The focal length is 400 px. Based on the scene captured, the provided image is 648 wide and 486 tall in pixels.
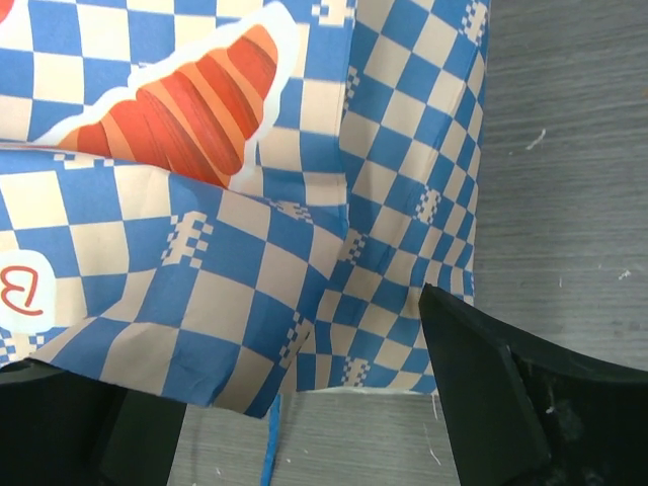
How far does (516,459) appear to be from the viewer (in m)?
0.079

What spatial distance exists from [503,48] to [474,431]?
182 mm

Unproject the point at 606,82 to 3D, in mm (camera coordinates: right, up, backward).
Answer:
(134, 76, -182)

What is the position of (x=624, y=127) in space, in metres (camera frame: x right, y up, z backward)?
(0.139, 0.055, -0.179)

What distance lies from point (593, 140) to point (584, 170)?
0.015 metres

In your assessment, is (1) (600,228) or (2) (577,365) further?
(1) (600,228)

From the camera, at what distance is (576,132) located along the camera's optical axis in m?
0.185

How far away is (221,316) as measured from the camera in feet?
0.258

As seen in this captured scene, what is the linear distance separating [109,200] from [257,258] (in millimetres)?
34

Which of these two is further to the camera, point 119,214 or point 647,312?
point 647,312

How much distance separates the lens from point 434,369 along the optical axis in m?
0.133

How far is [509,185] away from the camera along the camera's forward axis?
19.2 cm

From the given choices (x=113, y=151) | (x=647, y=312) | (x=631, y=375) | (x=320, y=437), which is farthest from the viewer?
(x=320, y=437)

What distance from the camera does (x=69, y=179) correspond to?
8.4cm

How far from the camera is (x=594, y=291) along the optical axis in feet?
0.587

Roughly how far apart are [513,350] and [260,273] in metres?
0.056

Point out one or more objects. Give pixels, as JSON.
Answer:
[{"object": "striped croissant", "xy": [182, 100]}]

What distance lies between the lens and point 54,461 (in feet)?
0.224
